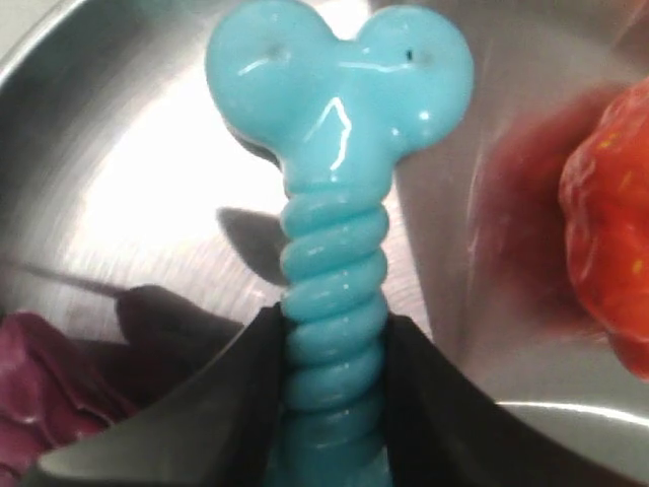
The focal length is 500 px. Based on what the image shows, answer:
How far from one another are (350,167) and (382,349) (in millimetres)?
40

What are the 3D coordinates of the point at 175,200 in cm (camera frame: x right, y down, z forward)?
(-3.7, -0.6, 12.6)

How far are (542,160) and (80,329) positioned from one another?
129 mm

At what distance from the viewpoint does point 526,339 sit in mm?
143

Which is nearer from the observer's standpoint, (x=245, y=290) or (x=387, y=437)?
(x=387, y=437)

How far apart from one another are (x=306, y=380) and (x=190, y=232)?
0.162 feet

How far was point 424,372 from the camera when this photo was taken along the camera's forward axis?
0.089m

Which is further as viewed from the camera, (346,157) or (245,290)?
(245,290)

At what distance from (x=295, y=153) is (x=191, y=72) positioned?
0.037 m

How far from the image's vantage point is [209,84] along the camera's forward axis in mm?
108

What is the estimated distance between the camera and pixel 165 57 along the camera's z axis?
0.119 m

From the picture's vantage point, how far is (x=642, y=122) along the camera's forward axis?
109 mm

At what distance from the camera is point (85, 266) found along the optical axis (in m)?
0.123

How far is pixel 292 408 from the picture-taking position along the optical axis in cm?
10.4

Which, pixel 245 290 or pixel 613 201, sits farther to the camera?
pixel 245 290

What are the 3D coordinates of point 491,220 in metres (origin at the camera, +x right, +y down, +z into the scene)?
(0.047, -0.001, 0.140)

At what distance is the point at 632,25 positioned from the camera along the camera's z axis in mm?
132

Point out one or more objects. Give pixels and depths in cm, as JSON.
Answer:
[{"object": "plate", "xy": [122, 152], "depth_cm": 12.2}, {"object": "bone", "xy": [335, 254], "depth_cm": 10.3}]
